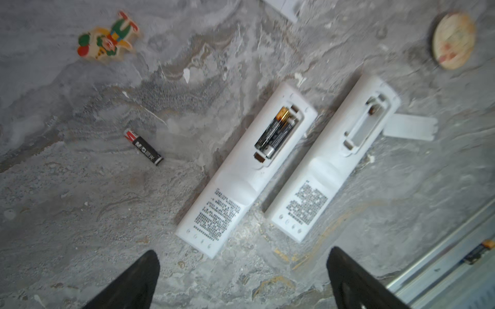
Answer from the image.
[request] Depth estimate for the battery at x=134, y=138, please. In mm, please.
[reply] About 166 millimetres.
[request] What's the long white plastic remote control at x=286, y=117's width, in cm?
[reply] About 5 centimetres.
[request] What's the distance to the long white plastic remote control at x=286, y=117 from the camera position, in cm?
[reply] About 17 centimetres.
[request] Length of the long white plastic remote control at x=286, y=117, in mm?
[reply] About 176 millimetres.
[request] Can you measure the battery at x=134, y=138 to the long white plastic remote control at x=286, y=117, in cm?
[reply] About 15 centimetres.
